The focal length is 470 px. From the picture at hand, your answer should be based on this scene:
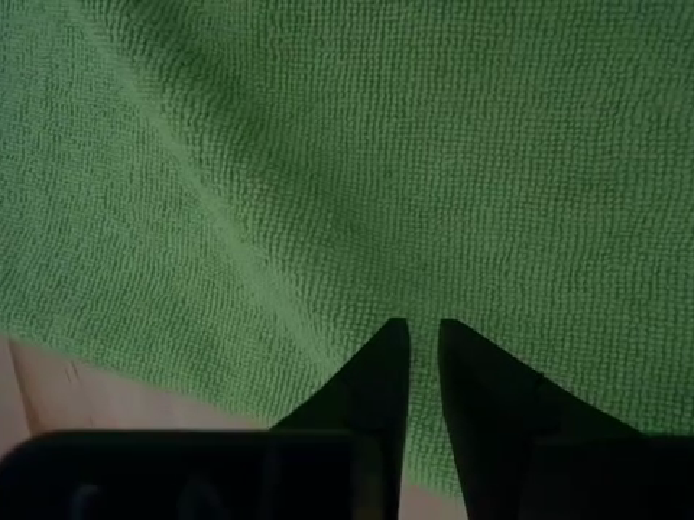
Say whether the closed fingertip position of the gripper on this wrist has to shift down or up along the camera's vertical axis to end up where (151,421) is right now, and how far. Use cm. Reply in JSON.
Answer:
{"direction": "down", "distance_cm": 4.2}

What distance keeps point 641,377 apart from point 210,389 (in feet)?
0.460

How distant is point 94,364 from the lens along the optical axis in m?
0.187

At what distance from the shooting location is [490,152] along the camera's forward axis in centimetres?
12.9

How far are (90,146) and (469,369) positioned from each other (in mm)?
158

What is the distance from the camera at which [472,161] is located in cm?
13.1

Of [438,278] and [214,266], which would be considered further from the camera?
[214,266]

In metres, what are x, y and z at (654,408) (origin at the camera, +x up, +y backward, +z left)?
(-0.042, -0.123, -0.086)

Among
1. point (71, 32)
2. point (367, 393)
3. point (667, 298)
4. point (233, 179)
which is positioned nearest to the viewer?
point (367, 393)

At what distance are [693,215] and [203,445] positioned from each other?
0.132 metres

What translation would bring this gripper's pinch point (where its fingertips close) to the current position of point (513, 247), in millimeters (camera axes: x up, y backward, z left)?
(24, -23, -28)

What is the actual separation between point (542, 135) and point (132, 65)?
125 mm

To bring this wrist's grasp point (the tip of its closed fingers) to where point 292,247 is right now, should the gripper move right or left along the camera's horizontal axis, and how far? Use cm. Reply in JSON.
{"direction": "left", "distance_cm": 3.6}

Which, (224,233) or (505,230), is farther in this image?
(224,233)

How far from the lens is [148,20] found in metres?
0.148

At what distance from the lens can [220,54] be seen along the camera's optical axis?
148 millimetres

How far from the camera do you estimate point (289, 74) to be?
0.474 ft

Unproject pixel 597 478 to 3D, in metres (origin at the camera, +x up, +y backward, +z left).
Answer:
(-0.021, -0.041, -0.023)

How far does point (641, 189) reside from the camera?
11.8cm

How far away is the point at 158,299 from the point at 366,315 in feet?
0.260

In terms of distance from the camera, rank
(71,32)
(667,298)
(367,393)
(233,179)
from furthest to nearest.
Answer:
(71,32) → (233,179) → (667,298) → (367,393)

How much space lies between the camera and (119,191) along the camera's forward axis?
0.565 feet

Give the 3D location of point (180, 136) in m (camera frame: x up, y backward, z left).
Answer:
(0.038, -0.150, 0.051)

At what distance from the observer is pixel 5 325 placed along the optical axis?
0.644 feet

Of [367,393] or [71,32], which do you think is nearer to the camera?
[367,393]

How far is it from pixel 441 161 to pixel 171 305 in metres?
0.107

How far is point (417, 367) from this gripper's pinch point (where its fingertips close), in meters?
0.037
